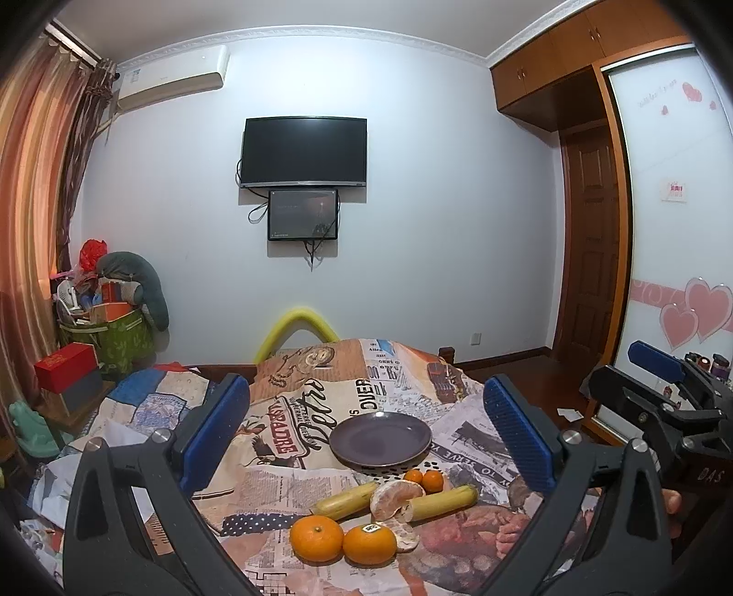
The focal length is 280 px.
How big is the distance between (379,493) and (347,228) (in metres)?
1.490

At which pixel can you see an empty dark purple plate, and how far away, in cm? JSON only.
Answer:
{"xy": [380, 438], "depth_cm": 50.7}

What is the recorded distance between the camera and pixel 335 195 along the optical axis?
1505mm

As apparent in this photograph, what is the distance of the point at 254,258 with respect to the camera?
1.544m

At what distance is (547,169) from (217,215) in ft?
8.342

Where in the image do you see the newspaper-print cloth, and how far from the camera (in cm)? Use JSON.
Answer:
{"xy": [293, 463], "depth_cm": 40.8}

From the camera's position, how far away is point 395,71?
1.484 m

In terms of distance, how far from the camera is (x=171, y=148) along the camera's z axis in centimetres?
127.5

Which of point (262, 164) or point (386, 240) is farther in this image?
point (386, 240)

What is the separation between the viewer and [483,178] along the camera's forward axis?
1.768 meters

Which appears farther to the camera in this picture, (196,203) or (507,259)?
(507,259)

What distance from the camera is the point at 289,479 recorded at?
1.228 feet

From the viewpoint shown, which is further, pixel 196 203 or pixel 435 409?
pixel 196 203

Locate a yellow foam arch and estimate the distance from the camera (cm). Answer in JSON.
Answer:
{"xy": [300, 315], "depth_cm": 162.5}

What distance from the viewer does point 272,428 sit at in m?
0.492

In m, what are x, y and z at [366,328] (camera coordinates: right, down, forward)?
(-0.004, 0.205, 1.780)

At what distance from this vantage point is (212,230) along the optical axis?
1.453 m

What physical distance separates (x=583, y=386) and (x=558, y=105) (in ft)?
6.553

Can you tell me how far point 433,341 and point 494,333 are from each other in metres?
0.550

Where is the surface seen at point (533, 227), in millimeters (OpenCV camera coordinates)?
(1345, -557, 1946)

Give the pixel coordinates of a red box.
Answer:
(65, 373)
